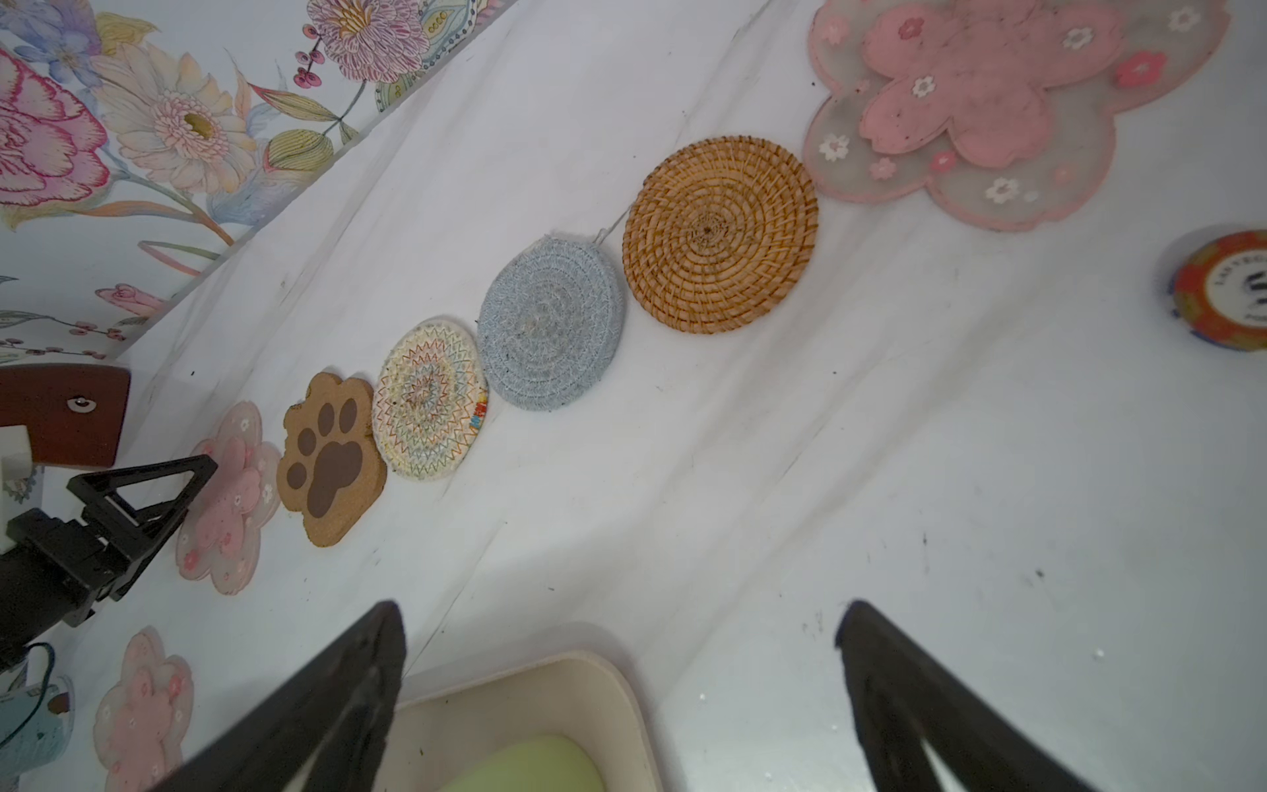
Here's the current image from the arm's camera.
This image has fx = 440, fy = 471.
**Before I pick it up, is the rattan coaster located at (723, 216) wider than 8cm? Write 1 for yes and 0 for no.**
1

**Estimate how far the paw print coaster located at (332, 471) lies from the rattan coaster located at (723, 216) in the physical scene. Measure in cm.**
33.2

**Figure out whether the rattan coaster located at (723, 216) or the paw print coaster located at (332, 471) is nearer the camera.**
rattan coaster

